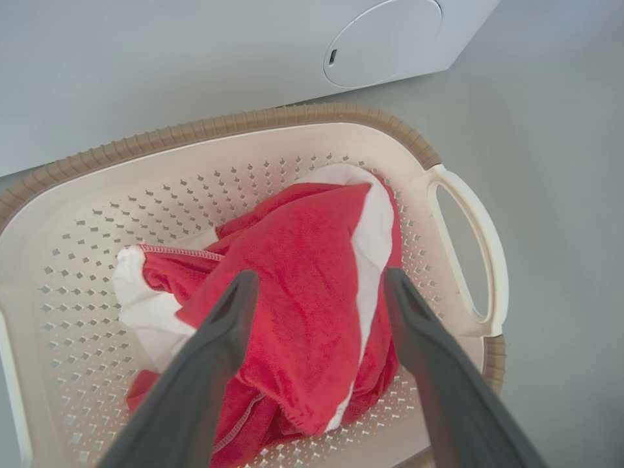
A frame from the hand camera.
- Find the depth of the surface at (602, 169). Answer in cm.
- It's roughly 38.1 cm from the lens.
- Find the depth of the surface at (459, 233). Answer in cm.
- It's roughly 34.4 cm from the lens.
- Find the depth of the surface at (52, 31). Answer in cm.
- It's roughly 16.3 cm from the lens.
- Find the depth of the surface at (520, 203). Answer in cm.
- It's roughly 36.0 cm from the lens.
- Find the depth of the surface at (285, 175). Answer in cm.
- It's roughly 23.2 cm from the lens.
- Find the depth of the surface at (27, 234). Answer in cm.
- It's roughly 19.2 cm from the lens.
